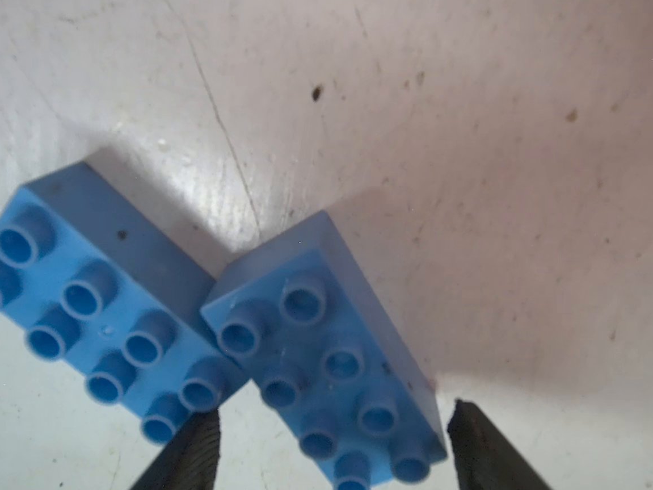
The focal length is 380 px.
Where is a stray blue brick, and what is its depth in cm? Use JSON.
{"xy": [75, 266], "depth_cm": 8.2}
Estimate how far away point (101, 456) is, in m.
0.130
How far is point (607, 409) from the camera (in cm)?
10.8
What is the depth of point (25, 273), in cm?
8.3
